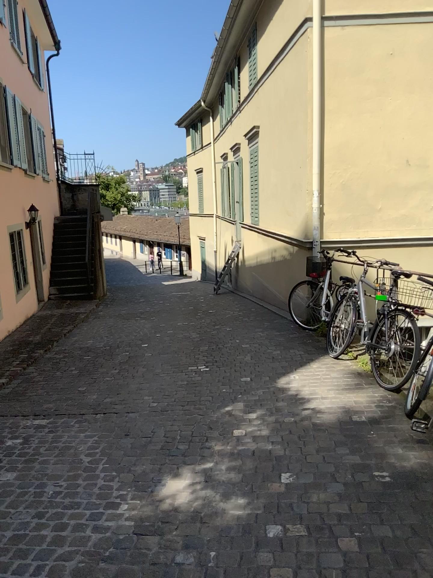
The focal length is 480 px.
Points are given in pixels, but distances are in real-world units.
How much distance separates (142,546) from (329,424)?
5.57ft

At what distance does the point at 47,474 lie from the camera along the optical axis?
2.96 meters

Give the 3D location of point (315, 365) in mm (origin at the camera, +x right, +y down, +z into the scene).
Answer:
(1019, 812, 4977)

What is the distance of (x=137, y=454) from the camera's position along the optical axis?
317cm

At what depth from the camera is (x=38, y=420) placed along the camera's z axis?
392 cm

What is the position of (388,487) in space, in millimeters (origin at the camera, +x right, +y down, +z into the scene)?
(916, 1076, 2582)

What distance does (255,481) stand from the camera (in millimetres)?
2736

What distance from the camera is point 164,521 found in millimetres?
2393

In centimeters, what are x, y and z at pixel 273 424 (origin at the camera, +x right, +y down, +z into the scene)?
(41, 100, 352)

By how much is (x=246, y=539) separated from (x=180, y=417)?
1.62 metres

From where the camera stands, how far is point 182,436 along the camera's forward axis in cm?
342

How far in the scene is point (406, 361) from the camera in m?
4.41

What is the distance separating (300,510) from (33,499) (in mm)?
1465

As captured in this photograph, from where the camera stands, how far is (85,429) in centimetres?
366

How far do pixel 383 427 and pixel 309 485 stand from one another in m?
0.96

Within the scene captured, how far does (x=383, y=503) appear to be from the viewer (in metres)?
2.44
